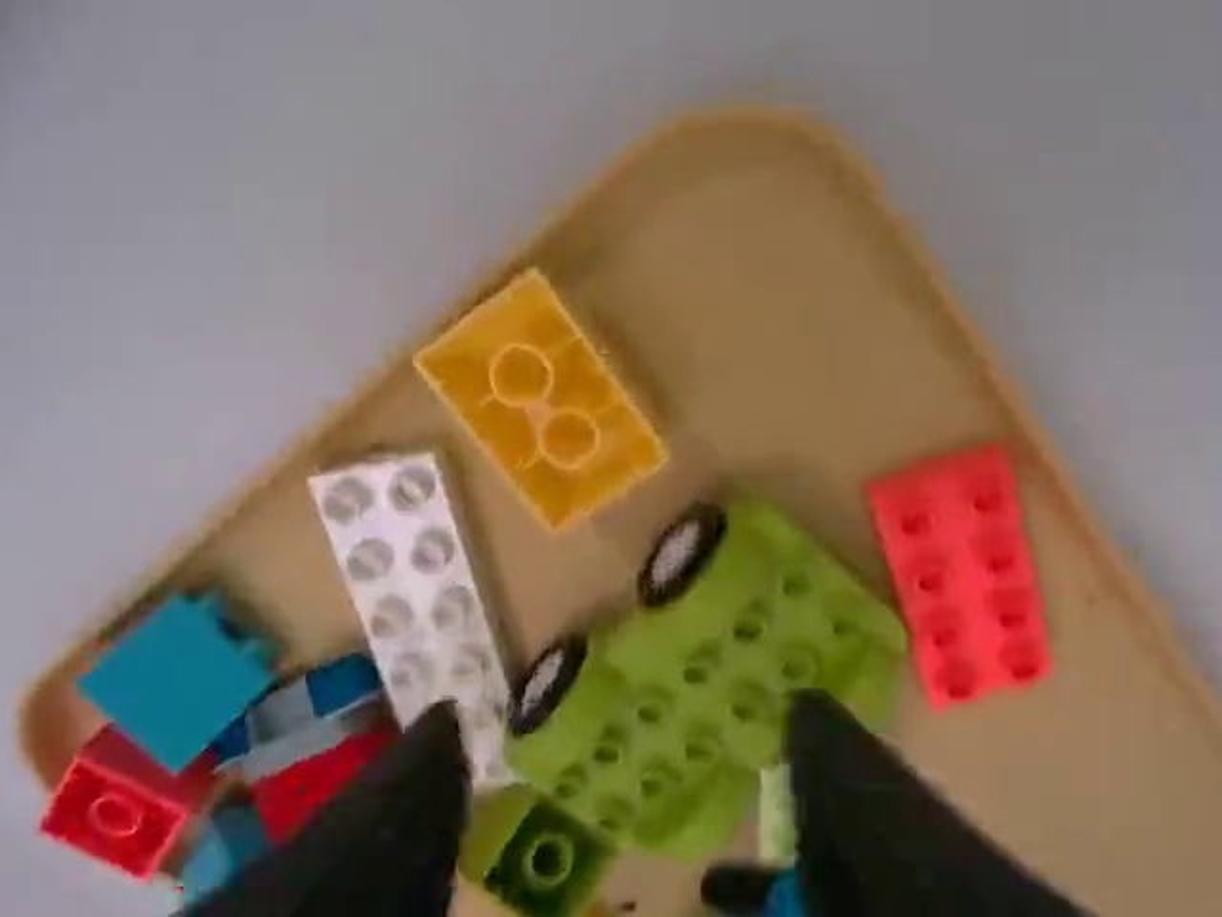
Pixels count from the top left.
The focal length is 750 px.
[request] Check the length of the yellow block at (x=543, y=402). Tell me briefly.
[reply] Around 5 centimetres, longest side.
[request] Can I get the width of the yellow block at (x=543, y=402)? Answer in a sentence.
[reply] I'd estimate 3 centimetres.
[request] Compare the depth of the white block at (x=413, y=595) and the yellow block at (x=543, y=402); which is closer to the camera? Answer in a sentence.
[reply] The yellow block is in front.
[request] how far is the white block at (x=413, y=595) from the yellow block at (x=543, y=402) in real life
Tell me briefly.
[reply] Approximately 7 centimetres.
